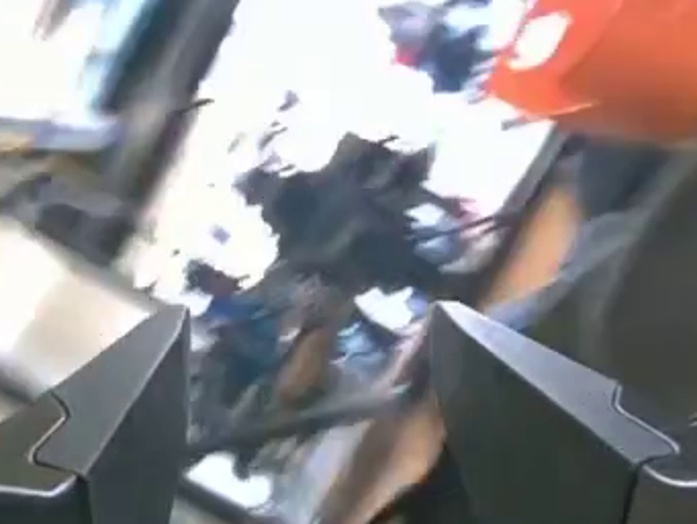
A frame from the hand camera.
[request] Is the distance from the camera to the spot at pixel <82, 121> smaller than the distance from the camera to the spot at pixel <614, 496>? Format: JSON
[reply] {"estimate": false}
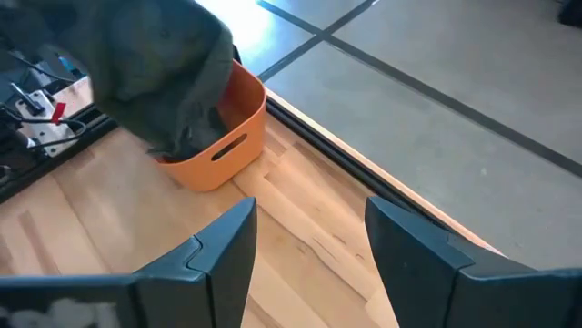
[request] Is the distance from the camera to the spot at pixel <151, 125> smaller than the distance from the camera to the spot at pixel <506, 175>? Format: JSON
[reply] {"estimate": true}
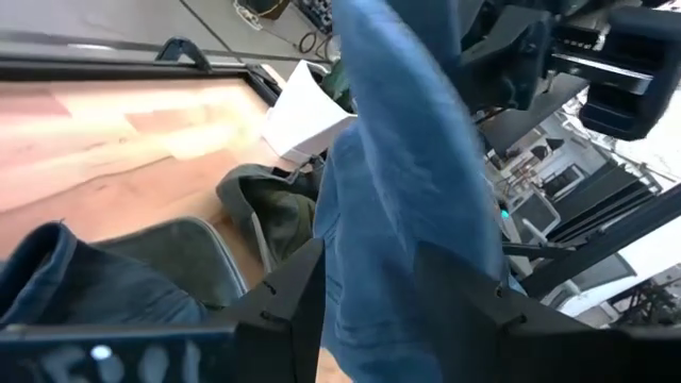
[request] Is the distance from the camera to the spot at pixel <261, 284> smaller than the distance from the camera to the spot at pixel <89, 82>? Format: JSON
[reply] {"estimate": true}
